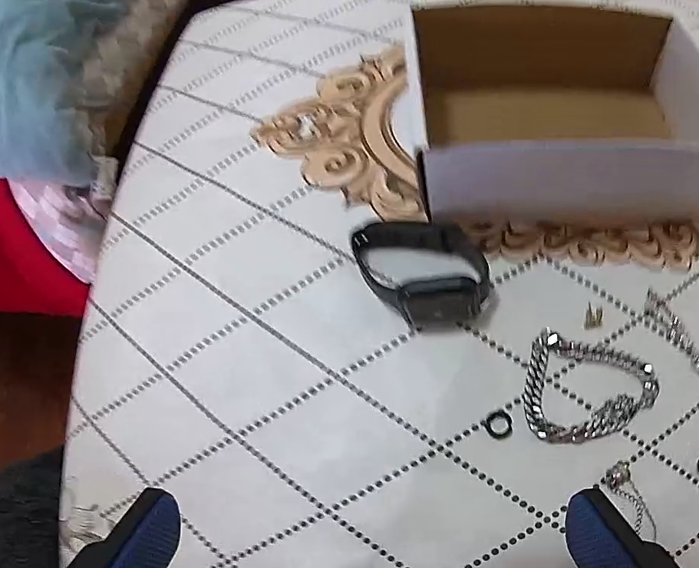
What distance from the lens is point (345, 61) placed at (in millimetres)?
337

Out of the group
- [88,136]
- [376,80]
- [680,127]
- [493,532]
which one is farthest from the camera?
[88,136]

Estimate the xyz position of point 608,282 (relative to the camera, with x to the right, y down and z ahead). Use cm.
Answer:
(13.9, -0.5, 22.7)

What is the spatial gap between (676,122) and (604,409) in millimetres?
200

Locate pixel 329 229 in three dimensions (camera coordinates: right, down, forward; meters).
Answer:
(-0.012, -0.032, 0.275)

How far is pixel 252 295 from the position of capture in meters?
0.268

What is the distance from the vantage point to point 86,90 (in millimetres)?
437

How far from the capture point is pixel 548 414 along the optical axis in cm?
20.8

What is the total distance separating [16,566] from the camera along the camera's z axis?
190 millimetres

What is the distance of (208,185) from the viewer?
1.023ft

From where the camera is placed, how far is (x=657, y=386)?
0.647ft

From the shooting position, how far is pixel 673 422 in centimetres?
19.0

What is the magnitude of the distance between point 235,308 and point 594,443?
206 millimetres

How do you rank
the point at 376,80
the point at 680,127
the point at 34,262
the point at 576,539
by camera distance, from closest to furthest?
1. the point at 576,539
2. the point at 680,127
3. the point at 376,80
4. the point at 34,262

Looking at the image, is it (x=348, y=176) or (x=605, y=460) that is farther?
(x=348, y=176)

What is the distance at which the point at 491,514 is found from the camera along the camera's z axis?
0.194 metres

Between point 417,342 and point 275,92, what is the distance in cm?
22.4

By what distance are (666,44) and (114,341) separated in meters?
0.413

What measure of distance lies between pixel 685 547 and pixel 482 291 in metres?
0.171

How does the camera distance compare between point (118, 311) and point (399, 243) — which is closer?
point (399, 243)

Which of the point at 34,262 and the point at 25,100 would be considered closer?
the point at 25,100

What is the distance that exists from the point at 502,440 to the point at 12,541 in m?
0.298

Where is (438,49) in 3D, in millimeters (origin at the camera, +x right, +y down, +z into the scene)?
(55, -153, 274)
